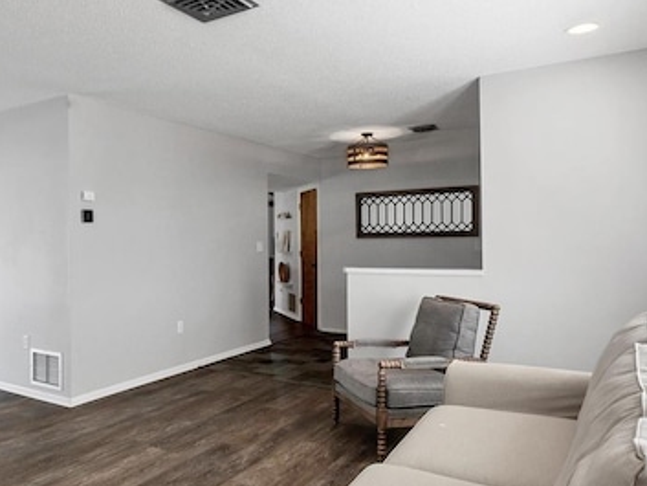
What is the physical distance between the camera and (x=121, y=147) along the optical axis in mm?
4618

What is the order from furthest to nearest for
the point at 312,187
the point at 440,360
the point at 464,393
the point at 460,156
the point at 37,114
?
the point at 312,187 > the point at 460,156 > the point at 37,114 > the point at 440,360 > the point at 464,393

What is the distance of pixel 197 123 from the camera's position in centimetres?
533

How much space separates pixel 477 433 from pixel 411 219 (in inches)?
205

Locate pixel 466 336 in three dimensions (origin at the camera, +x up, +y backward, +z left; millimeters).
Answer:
(-592, -3716, -877)

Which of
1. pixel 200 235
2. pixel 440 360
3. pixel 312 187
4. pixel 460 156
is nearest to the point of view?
pixel 440 360

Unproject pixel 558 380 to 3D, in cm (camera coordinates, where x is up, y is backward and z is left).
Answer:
(-58, -253, -96)

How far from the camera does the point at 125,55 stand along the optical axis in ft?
10.8

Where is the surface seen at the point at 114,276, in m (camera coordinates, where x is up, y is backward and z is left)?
(-0.28, -4.53, 1.80)

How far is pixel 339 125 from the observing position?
5.76m

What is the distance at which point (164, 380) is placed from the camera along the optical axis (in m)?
4.96

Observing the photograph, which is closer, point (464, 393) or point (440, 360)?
point (464, 393)

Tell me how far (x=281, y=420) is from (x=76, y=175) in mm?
2456

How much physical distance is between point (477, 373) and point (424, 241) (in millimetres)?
4631

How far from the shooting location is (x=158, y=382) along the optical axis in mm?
4892

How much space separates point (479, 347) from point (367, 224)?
139 inches

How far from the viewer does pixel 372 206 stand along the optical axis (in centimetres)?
753

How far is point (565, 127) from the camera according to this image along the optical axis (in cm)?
400

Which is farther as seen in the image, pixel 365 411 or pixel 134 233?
pixel 134 233

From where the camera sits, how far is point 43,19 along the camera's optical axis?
2.70 metres

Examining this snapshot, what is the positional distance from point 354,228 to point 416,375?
13.9ft

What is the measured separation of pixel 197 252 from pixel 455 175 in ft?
10.9

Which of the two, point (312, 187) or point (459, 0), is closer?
point (459, 0)
